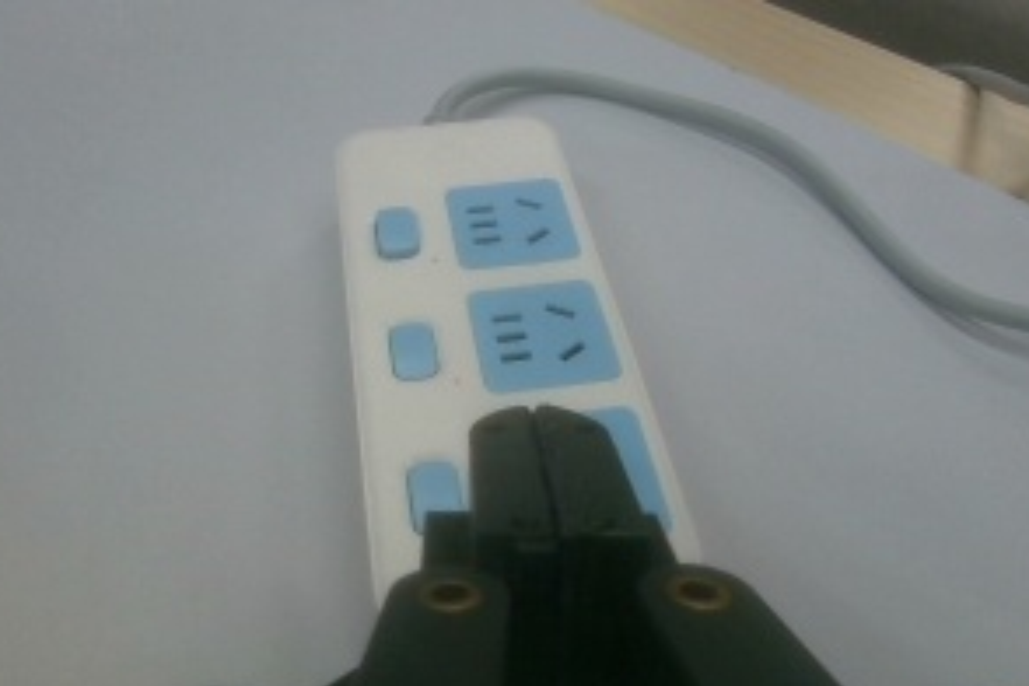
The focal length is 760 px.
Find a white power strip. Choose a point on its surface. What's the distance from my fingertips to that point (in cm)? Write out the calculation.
Where the fingertips would meet: at (524, 464), depth ≈ 11.2 cm
White power strip: at (488, 330), depth ≈ 19.7 cm
Ahead = object depth − fingertip depth = 19.7 − 11.2 = 8.5 cm
Right of the fingertips ≈ -0.3 cm
Down from the fingertips ≈ -2.9 cm
Straight-line distance = √(ahead² + right² + down²) = √(8.5² + (-0.3)² + (-2.9)²) = 9.0 cm
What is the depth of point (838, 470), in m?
0.21
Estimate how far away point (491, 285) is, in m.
0.20
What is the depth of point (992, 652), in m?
0.18
